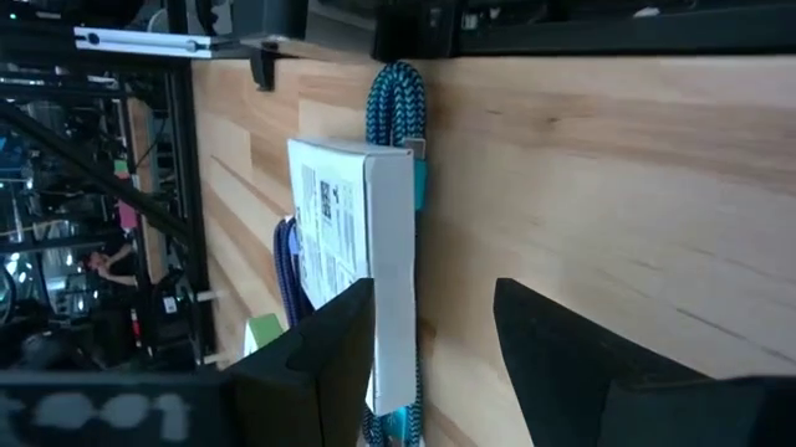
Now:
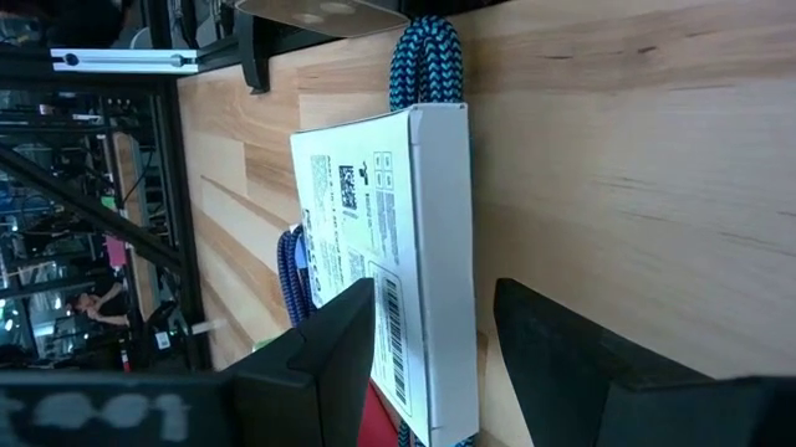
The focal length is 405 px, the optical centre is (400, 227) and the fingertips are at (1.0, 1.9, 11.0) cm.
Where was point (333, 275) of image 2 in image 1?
[315, 266]
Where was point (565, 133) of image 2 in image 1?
[496, 173]
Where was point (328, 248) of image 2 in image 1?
[312, 244]
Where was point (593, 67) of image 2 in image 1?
[517, 125]
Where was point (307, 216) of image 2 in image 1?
[298, 213]
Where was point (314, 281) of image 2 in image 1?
[302, 267]
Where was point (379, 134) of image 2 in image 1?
[346, 166]
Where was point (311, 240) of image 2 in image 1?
[301, 233]
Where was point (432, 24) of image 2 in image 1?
[399, 72]
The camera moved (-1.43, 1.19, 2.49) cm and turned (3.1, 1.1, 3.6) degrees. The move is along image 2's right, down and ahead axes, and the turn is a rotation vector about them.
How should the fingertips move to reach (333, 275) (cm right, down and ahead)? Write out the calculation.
Same point in image 1: (315, 266)
Lens distortion: small
With the camera's turn undone = (315, 266) rotated by (-3.1, -1.1, -3.6) degrees = (310, 294)
Shift in x = 310 − 333 = -23 px
Pixels from centre = 310 − 400 = -90 px
Depth = (focal length × move right − pixels from centre × move ahead) / shift = (405 × (-1.43) − (-90) × 2.49) / (-23) = (-579.15 − (-224.1)) / (-23) = -355.05 / (-23) = 15.4 cm
Right of the camera = (x − centre x) × depth / focal length = (333 − 400) × 15.4 / 405 = -2.5 cm
Down from the camera = (y − centre y) × depth / focal length = (275 − 227) × 15.4 / 405 = 1.8 cm
From the fingertips = (right, down, depth) − fingertips = (-2.5, 1.8, 15.4) − (1.0, 1.9, 11.0) = (-3.5, -0.1, 4.4) cm
Between the fingers? no
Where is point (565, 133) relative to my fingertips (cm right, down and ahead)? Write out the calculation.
Same point in image 1: (496, 173)
Lens distortion: small
With the camera's turn undone = (496, 173) rotated by (-3.1, -1.1, -3.6) degrees = (484, 190)
Shift in x = 484 − 565 = -81 px
Pixels from centre = 484 − 400 = 84 px
Depth = (focal length × move right − pixels from centre × move ahead) / shift = (405 × (-1.43) − 84 × 2.49) / (-81) = (-579.15 − 209.16) / (-81) = -788.31 / (-81) = 9.7 cm
Right of the camera = (x − centre x) × depth / focal length = (565 − 400) × 9.7 / 405 = 4.0 cm
Down from the camera = (y − centre y) × depth / focal length = (133 − 227) × 9.7 / 405 = -2.3 cm
From the fingertips = (right, down, depth) − fingertips = (4.0, -2.3, 9.7) − (1.0, 1.9, 11.0) = (3.0, -4.2, -1.3) cm
Between the fingers? no
